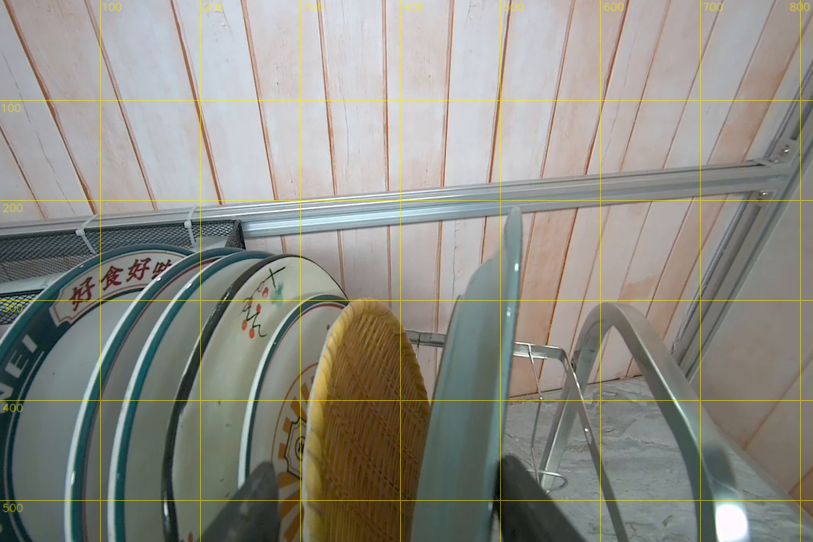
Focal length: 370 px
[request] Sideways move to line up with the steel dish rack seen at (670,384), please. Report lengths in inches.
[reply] Right: 5.5 inches.
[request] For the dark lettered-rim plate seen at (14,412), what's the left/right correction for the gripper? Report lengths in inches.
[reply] Left: 6.4 inches.
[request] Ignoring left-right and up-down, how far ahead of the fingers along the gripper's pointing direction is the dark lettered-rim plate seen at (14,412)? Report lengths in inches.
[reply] About 2.4 inches.
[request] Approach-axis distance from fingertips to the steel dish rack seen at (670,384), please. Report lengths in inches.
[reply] About 2.9 inches.
